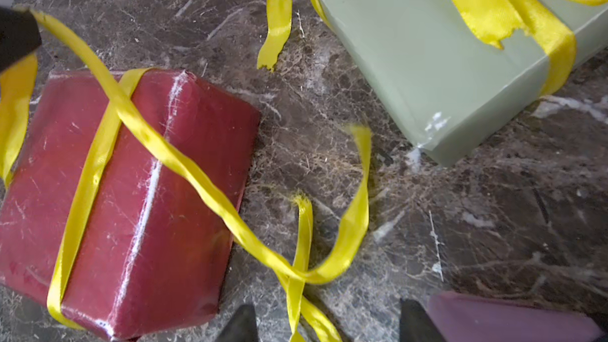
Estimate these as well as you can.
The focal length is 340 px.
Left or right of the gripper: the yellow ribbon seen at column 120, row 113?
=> left
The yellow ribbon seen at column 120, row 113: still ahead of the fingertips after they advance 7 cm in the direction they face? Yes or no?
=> yes
